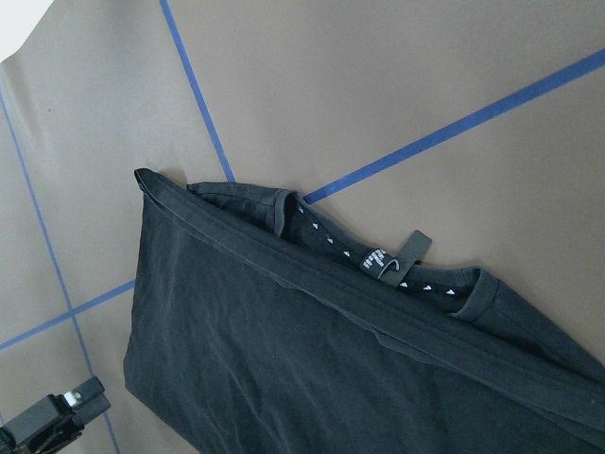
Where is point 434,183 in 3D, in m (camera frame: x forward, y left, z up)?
(0.350, -0.105, 0.033)

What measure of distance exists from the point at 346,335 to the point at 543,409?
0.535 ft

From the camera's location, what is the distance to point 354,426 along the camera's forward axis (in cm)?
41.1

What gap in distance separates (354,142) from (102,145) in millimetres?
371

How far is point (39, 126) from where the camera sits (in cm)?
65.9

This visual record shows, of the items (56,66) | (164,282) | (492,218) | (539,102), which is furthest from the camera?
(56,66)

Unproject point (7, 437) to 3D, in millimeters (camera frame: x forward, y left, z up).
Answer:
(492, 337, -241)

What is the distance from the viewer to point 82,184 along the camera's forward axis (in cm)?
61.8

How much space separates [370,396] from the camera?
399 mm

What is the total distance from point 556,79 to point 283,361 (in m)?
0.342

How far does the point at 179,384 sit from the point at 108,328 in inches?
6.44

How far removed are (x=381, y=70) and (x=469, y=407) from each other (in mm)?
285

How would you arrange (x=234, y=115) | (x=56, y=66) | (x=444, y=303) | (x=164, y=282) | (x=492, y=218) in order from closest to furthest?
(x=492, y=218) < (x=444, y=303) < (x=234, y=115) < (x=164, y=282) < (x=56, y=66)

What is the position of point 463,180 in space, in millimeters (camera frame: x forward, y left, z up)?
(338, -124, 35)

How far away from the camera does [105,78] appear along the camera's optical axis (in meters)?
0.558

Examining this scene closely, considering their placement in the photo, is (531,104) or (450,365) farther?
(450,365)

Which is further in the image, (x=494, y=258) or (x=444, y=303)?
(x=444, y=303)

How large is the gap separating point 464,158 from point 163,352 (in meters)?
0.428

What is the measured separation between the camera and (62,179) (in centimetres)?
64.4

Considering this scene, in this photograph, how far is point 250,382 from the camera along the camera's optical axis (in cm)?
47.7

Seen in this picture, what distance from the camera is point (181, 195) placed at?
48.5 cm

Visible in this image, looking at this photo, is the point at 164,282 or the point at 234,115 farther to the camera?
the point at 164,282

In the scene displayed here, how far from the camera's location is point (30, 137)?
2.219 ft
